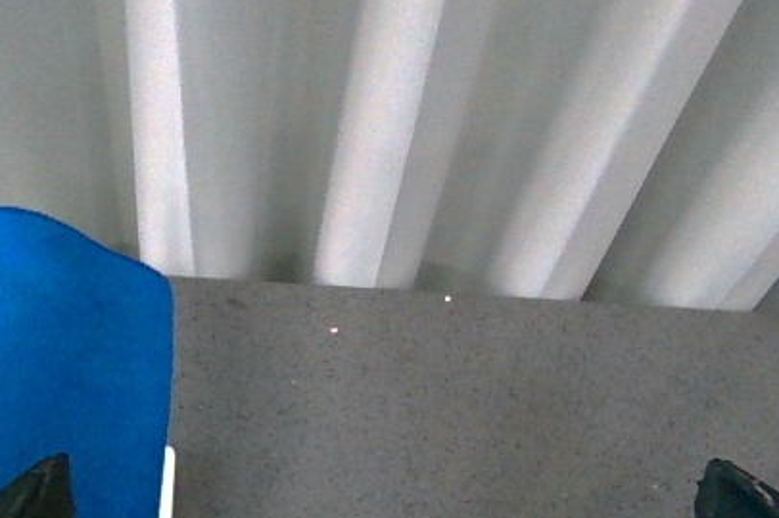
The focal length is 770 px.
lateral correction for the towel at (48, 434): Left
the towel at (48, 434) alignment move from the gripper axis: 0.119 m left, then 0.134 m down
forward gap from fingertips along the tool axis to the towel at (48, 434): 0.184 m
